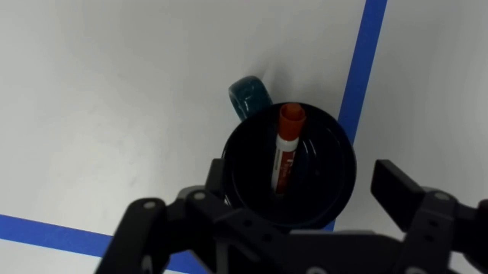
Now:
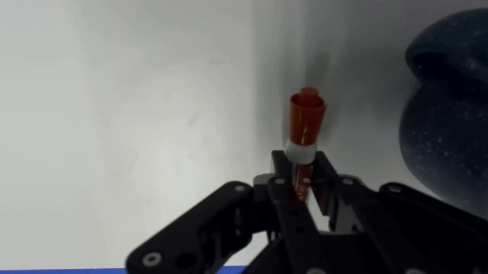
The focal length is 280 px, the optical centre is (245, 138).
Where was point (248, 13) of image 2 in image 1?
[153, 53]
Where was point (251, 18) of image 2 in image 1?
[154, 56]
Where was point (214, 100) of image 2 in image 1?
[115, 98]
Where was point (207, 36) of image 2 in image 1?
[124, 58]
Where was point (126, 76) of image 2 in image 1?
[60, 66]
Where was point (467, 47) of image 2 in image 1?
[237, 92]
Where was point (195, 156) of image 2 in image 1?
[89, 133]
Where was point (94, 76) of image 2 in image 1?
[37, 59]
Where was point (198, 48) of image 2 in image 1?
[115, 63]
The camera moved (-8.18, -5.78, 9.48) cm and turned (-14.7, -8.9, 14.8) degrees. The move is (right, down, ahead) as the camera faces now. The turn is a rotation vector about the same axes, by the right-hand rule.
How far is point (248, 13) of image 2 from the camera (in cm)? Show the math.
Match in image 1: (153, 53)
Lens distortion: small
Without the rotation = (153, 53) rotated by (14.7, 8.9, -14.8) degrees = (163, -3)
Disparity in x = 163 - 248 = -85 px
Pixels from centre = 163 - 245 = -82 px
Depth = (focal length * move right - pixels from centre * move ahead) / disparity = (280 * (-8.18) - (-82) * 9.48) / (-85) = (-2290.4 - (-777.36)) / (-85) = -1513.04 / (-85) = 17.8 cm
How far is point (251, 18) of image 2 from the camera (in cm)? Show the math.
Match in image 1: (154, 56)
Lens distortion: small
Without the rotation = (154, 56) rotated by (14.7, 8.9, -14.8) degrees = (165, 0)
Disparity in x = 165 - 251 = -86 px
Pixels from centre = 165 - 245 = -80 px
Depth = (focal length * move right - pixels from centre * move ahead) / disparity = (280 * (-8.18) - (-80) * 9.48) / (-86) = (-2290.4 - (-758.4)) / (-86) = -1532 / (-86) = 17.8 cm
